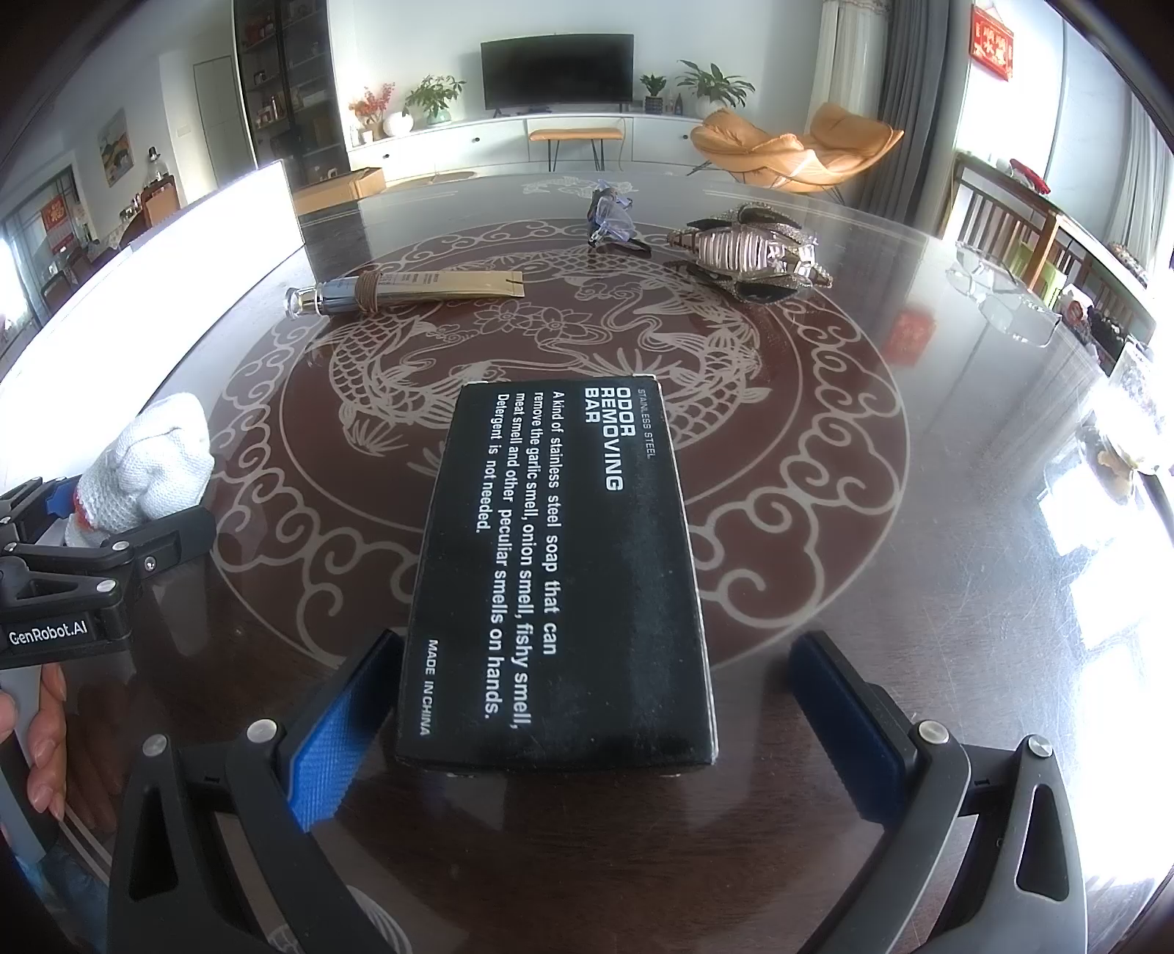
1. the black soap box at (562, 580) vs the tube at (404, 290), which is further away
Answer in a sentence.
In this photo, of the black soap box at (562, 580) and the tube at (404, 290), the more distant one is the tube.
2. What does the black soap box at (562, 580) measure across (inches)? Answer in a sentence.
Width-wise, the black soap box at (562, 580) comes in at 2.5 in.
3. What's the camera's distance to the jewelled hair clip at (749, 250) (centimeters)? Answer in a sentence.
Looking through the camera, the jewelled hair clip at (749, 250) is about 21.2 cm away.
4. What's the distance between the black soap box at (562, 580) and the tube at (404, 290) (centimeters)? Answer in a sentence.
The 3D distance between the black soap box at (562, 580) and the tube at (404, 290) comes to 20.8 cm.
